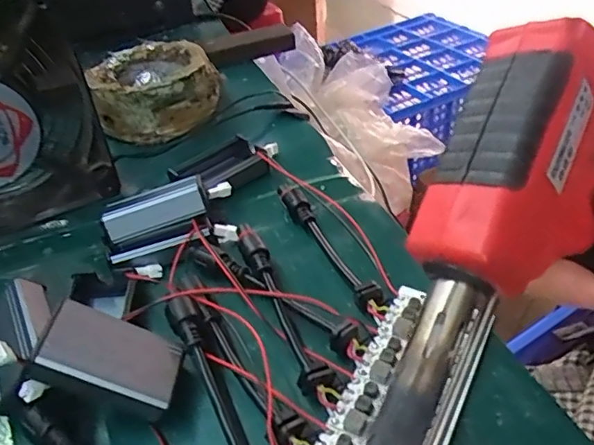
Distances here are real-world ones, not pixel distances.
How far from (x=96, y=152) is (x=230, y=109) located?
0.096 metres

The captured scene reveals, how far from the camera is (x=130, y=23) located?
50.2 cm

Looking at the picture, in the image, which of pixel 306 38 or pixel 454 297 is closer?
pixel 454 297

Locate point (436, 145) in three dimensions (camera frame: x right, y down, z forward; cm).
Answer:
(19.4, -10.8, 77.4)

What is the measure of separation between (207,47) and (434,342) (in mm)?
366

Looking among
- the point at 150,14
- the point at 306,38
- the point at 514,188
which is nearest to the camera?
the point at 514,188

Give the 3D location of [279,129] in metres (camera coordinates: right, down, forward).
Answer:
(-0.012, -0.064, 0.380)

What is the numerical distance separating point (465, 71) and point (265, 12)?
51.4 cm

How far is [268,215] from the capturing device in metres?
0.302

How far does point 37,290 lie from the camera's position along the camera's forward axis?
242 millimetres

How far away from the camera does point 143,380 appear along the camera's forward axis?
20.3 centimetres

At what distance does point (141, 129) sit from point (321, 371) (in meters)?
0.227

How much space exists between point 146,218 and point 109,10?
10.55 inches

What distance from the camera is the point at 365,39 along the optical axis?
4.282ft

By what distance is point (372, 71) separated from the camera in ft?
2.705

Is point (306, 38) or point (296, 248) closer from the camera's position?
point (296, 248)

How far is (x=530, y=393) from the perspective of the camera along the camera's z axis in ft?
0.684

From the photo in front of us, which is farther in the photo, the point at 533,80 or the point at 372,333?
the point at 372,333

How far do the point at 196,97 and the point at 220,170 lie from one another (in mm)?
63

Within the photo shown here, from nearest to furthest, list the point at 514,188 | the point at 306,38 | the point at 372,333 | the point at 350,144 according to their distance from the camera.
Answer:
the point at 514,188
the point at 372,333
the point at 350,144
the point at 306,38

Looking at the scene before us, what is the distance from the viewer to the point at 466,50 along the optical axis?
1272 mm

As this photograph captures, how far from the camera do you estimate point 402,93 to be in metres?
1.084

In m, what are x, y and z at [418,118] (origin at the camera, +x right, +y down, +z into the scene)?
(0.237, -0.202, 1.082)
